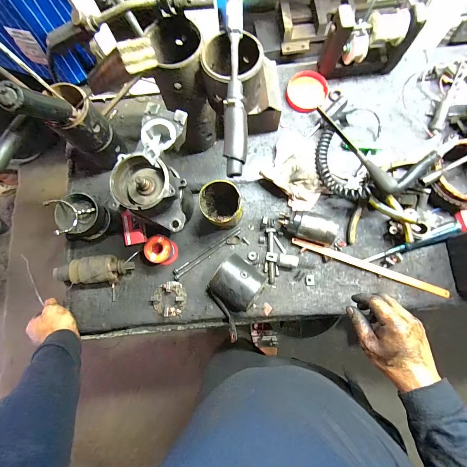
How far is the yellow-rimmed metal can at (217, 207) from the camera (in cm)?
50.7
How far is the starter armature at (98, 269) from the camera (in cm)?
51.9
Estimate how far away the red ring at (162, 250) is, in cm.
53.4
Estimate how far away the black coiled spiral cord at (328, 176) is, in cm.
53.4
